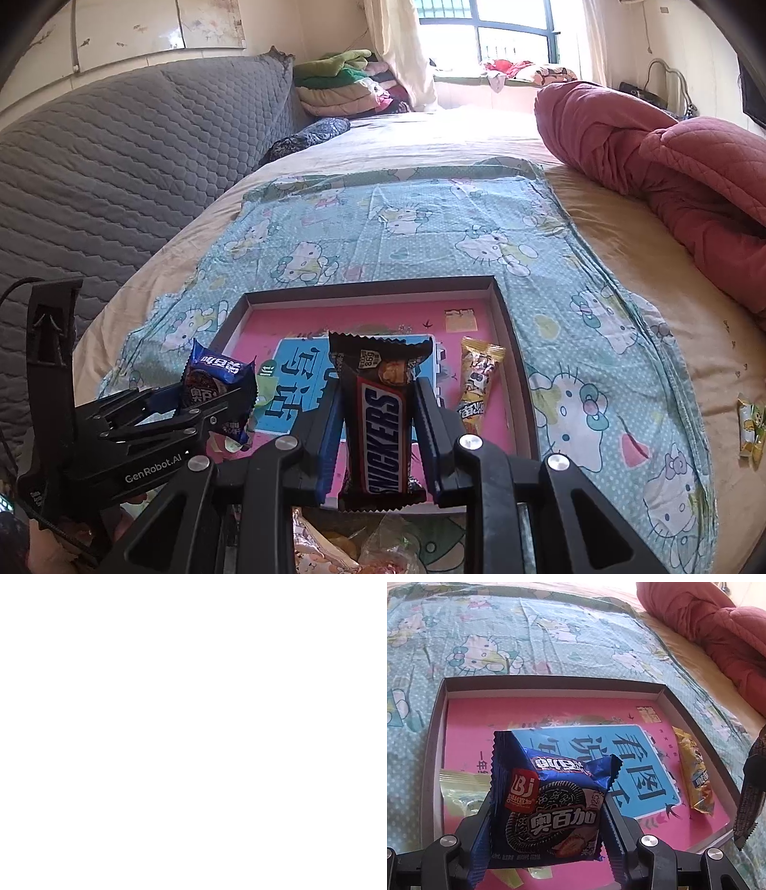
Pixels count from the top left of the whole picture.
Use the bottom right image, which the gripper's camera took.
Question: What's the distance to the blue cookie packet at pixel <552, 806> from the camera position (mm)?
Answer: I'd say 98 millimetres.

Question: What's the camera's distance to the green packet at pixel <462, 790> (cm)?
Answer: I'd estimate 14.2 centimetres.

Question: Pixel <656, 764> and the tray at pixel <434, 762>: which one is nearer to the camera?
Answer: Going with the tray at pixel <434, 762>.

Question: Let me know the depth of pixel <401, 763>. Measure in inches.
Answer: The camera is 6.2 inches from pixel <401, 763>.

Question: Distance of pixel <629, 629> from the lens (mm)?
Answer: 546 millimetres.

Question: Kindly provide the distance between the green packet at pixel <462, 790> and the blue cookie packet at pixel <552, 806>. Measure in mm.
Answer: Around 82 millimetres, point to point.

